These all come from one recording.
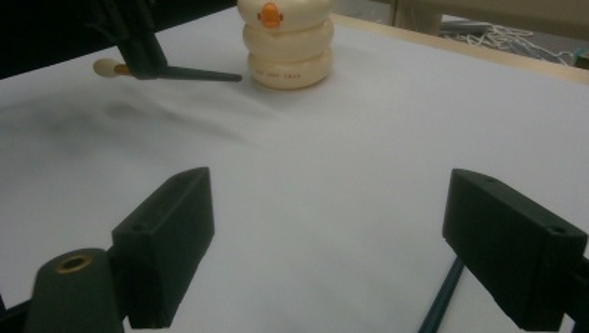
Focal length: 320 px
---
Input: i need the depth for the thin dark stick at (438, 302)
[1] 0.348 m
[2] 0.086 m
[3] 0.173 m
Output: 3
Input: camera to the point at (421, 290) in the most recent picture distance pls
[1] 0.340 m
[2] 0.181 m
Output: 2
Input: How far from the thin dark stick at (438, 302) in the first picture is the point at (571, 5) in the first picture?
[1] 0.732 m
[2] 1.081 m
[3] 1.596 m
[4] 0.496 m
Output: 3
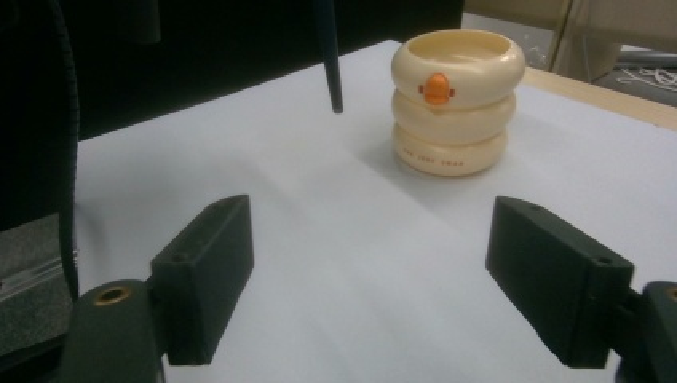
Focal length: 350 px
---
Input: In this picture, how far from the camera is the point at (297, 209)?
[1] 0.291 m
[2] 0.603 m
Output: 1
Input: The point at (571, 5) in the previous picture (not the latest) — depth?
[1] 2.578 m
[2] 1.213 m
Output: 2
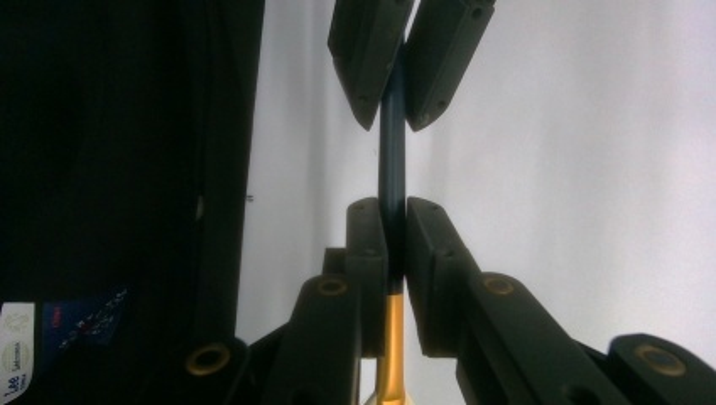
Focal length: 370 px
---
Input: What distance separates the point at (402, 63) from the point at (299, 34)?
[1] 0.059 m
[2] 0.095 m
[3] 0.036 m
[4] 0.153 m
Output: 2
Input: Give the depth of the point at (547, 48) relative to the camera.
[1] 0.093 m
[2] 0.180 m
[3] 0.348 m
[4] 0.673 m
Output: 2
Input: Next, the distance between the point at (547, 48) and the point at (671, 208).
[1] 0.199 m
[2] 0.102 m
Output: 2
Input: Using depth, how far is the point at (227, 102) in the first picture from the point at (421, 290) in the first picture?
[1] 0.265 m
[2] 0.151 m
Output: 1
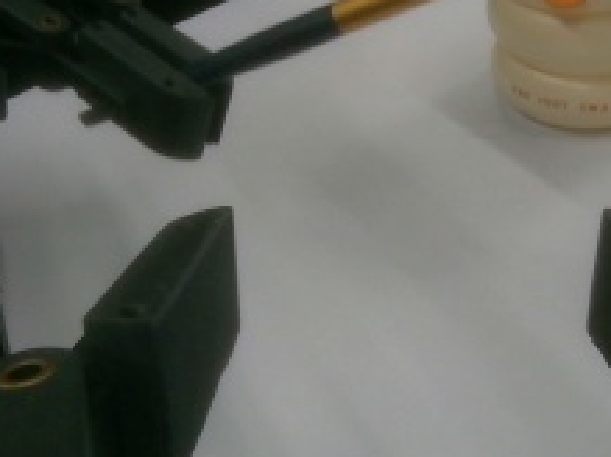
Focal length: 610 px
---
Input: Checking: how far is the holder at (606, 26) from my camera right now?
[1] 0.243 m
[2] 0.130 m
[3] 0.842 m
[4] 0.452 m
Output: 1
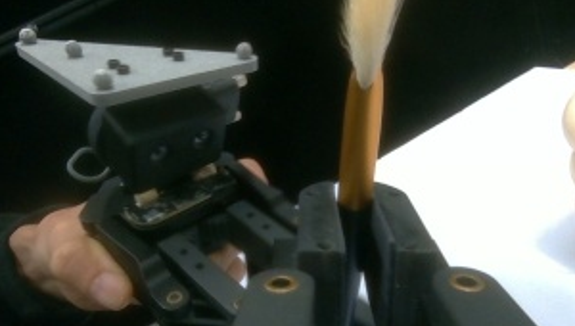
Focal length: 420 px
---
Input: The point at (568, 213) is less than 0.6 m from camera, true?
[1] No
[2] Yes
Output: 2
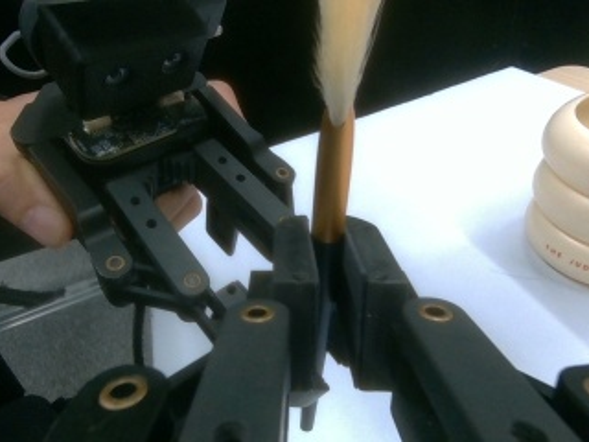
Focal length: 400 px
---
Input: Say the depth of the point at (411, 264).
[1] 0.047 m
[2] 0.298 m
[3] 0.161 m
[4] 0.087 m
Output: 2
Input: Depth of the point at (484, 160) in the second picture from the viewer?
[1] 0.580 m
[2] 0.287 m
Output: 2
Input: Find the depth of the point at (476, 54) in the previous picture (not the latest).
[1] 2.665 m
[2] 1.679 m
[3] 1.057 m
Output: 3
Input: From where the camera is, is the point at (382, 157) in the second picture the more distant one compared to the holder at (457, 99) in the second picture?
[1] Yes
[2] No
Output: 1
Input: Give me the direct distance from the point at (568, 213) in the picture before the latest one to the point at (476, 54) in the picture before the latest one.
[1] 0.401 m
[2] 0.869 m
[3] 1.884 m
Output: 2
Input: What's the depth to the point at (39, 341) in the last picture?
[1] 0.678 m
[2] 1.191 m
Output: 2
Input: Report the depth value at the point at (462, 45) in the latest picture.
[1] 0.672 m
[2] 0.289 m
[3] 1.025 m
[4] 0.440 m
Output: 3
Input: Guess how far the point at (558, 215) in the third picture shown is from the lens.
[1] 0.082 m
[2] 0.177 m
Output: 2
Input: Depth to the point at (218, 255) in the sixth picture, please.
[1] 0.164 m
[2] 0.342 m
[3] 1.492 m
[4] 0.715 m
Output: 2
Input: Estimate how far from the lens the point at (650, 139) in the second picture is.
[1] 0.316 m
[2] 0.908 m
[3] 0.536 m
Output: 1
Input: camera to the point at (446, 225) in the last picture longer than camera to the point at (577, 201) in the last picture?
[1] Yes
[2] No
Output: 1
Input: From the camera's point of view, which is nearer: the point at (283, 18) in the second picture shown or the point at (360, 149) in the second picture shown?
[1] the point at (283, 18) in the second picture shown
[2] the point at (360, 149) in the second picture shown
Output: 2
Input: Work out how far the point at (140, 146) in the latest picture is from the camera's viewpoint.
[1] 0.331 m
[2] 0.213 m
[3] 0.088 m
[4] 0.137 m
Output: 4
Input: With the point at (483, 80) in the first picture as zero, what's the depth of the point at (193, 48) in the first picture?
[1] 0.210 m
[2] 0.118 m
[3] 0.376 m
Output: 2
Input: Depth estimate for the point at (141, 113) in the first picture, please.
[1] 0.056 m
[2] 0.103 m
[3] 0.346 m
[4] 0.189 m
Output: 3
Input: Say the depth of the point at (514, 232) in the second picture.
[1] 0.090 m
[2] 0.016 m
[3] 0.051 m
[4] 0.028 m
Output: 1
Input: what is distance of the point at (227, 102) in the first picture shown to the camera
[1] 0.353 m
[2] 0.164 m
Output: 1
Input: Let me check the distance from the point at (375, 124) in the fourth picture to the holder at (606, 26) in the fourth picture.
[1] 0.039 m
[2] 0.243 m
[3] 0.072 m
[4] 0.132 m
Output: 4
